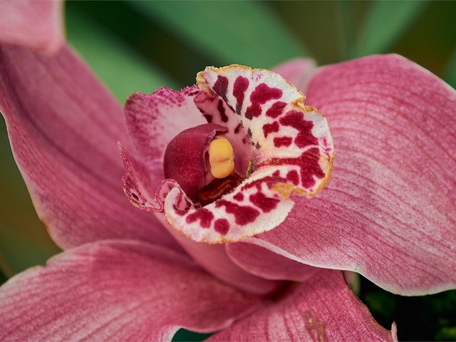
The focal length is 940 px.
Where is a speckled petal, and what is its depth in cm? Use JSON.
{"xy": [271, 152], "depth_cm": 12.3}
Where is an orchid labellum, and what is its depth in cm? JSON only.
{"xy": [227, 153], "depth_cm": 12.5}
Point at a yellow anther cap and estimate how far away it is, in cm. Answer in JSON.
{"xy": [221, 157], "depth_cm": 12.5}
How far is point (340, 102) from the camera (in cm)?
13.5
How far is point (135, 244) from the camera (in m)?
0.140
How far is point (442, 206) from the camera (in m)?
0.123
